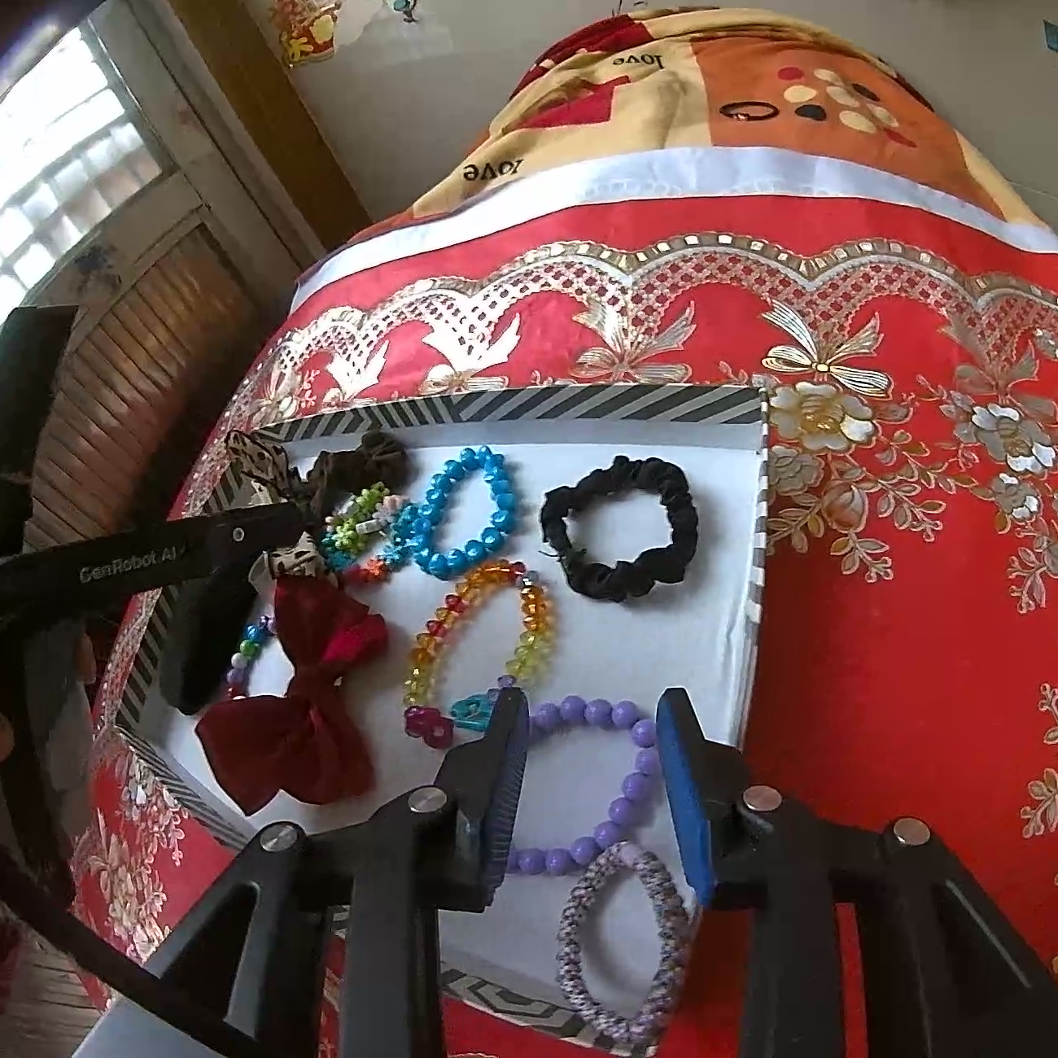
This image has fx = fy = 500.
Is the pixel column number of the red bow higher than that of the image's centre column?
[A] no
[B] yes
A
If this image were mirrored left-to-right, would the black scrunchie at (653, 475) then be to the left or right of the red bow?
[A] left
[B] right
A
With a dark bar growing down from the image's top, would the red bow stay uncovered longer than the black scrunchie?
[A] no
[B] yes
B
Starting a slow upward pan at the bottom of the picture, which would a viewer see before the other: the black scrunchie or the red bow?
[A] the black scrunchie
[B] the red bow
B
